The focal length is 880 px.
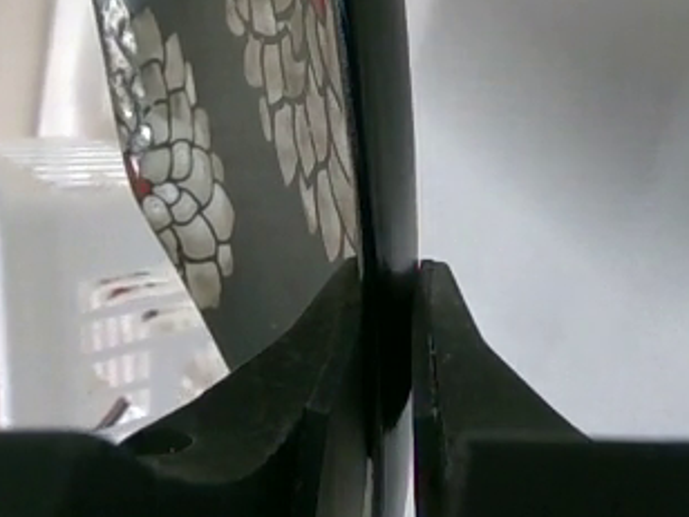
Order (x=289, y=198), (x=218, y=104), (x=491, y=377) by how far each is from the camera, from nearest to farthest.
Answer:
1. (x=491, y=377)
2. (x=289, y=198)
3. (x=218, y=104)

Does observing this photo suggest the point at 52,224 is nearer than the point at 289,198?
No

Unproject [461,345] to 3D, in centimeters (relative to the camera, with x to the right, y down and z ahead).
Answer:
(1.4, 1.0, 10.5)

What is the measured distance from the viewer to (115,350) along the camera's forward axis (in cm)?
42.2

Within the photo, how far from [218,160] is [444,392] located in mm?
156

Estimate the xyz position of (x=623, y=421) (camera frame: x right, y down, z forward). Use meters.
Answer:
(0.095, 0.055, 0.298)

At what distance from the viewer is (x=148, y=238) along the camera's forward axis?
1.400 feet

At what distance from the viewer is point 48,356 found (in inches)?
15.36

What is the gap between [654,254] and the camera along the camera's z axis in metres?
0.275

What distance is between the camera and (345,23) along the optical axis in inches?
4.66

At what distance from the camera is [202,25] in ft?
0.707

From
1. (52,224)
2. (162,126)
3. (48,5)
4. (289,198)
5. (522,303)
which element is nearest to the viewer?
(289,198)

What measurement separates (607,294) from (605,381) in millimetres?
31

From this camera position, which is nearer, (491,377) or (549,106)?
(491,377)

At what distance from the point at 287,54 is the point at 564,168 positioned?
0.511ft

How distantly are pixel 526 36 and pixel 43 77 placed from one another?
0.526 metres

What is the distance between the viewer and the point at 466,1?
32.6 cm

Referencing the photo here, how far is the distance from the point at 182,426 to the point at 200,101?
0.537 ft

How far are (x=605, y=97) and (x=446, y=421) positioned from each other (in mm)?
222

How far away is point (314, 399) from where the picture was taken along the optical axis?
9.1 centimetres

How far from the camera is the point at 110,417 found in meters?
0.427

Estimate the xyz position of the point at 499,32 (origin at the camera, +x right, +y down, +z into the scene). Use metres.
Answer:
(0.057, -0.083, 0.314)

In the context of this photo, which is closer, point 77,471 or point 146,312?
point 77,471
